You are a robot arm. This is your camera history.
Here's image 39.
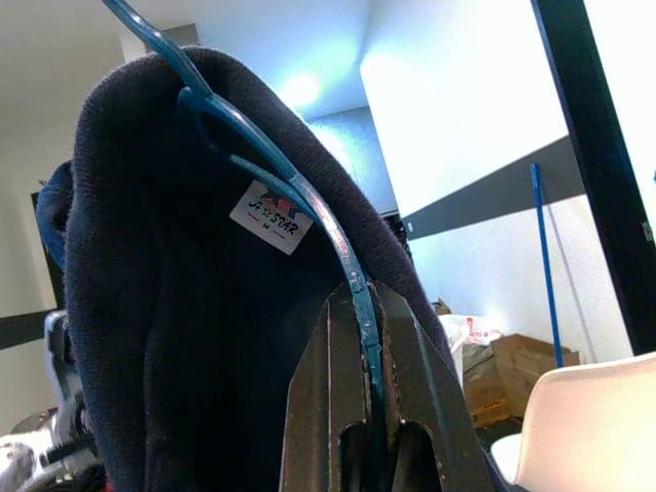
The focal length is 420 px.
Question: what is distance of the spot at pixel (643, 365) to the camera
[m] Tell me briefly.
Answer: Estimated at 0.78 m.

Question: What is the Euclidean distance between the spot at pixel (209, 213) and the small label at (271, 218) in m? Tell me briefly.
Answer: Straight line: 0.02 m.

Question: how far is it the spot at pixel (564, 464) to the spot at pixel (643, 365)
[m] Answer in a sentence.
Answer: That's roughly 0.26 m.

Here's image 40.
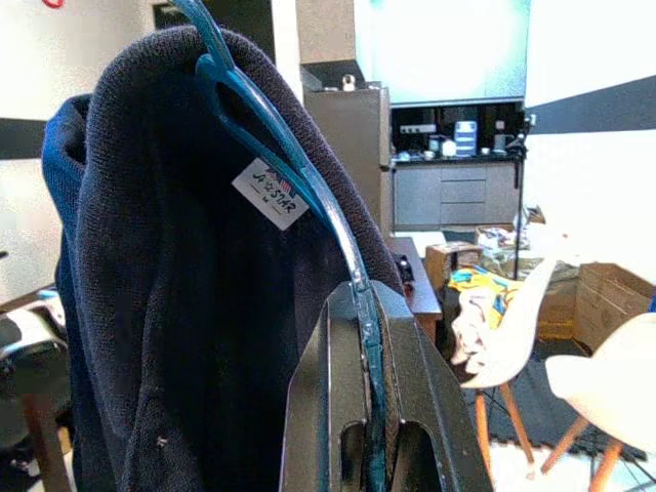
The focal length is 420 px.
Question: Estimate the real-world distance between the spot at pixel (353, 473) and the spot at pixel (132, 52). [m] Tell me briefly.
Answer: Just about 0.10 m.

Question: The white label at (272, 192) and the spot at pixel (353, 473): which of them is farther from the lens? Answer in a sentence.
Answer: The white label at (272, 192) is more distant.

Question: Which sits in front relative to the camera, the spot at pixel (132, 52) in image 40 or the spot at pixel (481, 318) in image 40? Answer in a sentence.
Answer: The spot at pixel (132, 52) in image 40 is closest.

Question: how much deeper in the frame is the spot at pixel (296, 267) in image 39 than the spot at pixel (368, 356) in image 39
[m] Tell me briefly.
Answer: By about 0.07 m.

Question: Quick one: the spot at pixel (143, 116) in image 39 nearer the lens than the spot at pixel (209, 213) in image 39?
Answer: yep

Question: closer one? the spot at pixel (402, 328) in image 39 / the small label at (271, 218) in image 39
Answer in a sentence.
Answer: The spot at pixel (402, 328) in image 39 is closer to the camera.

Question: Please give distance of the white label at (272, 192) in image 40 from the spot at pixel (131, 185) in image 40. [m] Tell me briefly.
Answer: 0.04 m

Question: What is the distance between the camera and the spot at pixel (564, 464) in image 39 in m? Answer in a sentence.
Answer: I'd say 0.85 m.

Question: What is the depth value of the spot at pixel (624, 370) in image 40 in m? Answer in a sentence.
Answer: I'd say 0.88 m.

